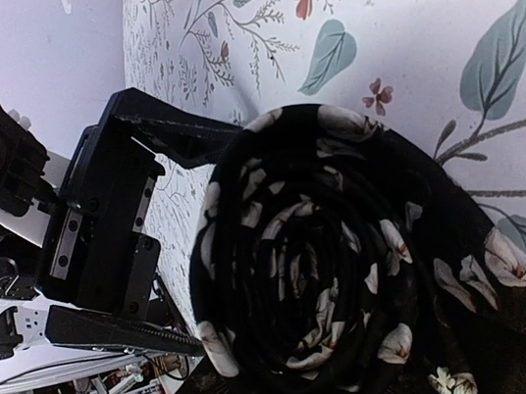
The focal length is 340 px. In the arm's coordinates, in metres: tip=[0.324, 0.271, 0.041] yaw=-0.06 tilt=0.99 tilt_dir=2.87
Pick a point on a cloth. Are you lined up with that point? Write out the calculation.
Cloth: pixel (355, 285)
Spot straight below the gripper: (378, 305)
Error right in the image ≈ 0.012 m, after correcting for the viewing angle (in raw pixels, the point is left of the landing spot)
Error up in the image ≈ 0.025 m
Image right, in the arm's axes = (cos(yaw), sin(yaw)) = (cos(-0.06), sin(-0.06)) = (0.998, -0.060)
Image up, in the arm's axes = (-sin(yaw), cos(yaw)) = (0.060, 0.998)
Move = error right × image right + error up × image up = 0.012 × (0.998, -0.060) + 0.025 × (0.060, 0.998) = (0.013, 0.024) m
New position = tip + move = (0.324, 0.271) + (0.013, 0.024) = (0.337, 0.295) m
Length of the move = √(0.013² + 0.024²) = 0.027 m
Lined up (within 0.02 m)? 0.027 ≥ 0.02, so no
